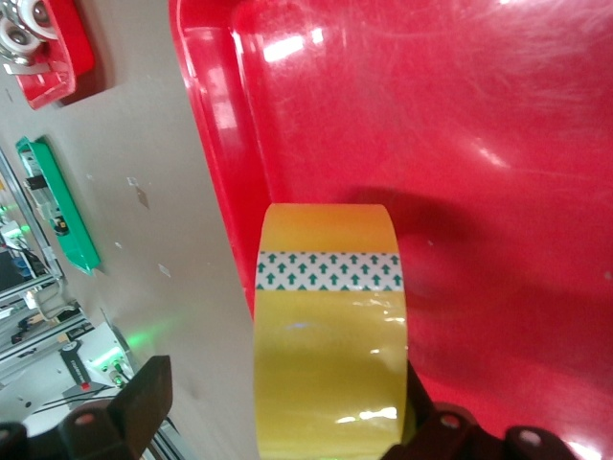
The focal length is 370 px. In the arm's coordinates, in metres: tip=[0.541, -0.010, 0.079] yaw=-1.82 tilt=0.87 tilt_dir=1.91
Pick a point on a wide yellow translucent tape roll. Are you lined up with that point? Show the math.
Wide yellow translucent tape roll: at (331, 334)
Spot straight below the gripper: (387, 281)
Error right in the picture ≈ 0.032 m (measured in the arm's xy plane; from this camera angle, the point appears left of the landing spot)
Error up in the picture ≈ 0.046 m (measured in the arm's xy plane; from this camera angle, the point appears below the landing spot)
Picture right, in the arm's axes = (cos(yaw), sin(yaw)) = (cos(-1.82), sin(-1.82)) = (-0.247, -0.969)
Picture up, in the arm's axes = (-sin(yaw), cos(yaw)) = (0.969, -0.247)
Move = error right × picture right + error up × picture up = 0.032 × (-0.247, -0.969) + 0.046 × (0.969, -0.247) = (0.037, -0.042) m
New position = tip + move = (0.541, -0.010) + (0.037, -0.042) = (0.578, -0.052) m
Length of the move = √(0.037² + (-0.042)²) = 0.056 m
Lined up (within 0.02 m)? 0.056 ≥ 0.02, so no
